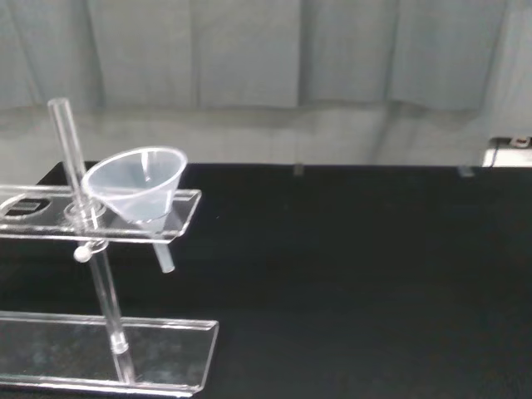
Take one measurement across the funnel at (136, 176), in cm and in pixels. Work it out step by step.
True size ~ 6.9 cm
Opposite edges: (117, 213), (152, 147)
Size in pixels = sqrt((152 - 117)**2 + (213 - 147)**2) = 75 px
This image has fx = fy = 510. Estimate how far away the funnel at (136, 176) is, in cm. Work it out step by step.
Distance = focal length * true size / size in pixels = 510 * 6.9 / 75 = 46.9 cm
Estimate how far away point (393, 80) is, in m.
1.20
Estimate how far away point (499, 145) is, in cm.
128.4
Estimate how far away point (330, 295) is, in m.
0.63
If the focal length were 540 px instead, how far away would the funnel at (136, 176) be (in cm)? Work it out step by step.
Distance = focal length * true size / size in pixels = 540 * 6.9 / 75 = 49.7 cm
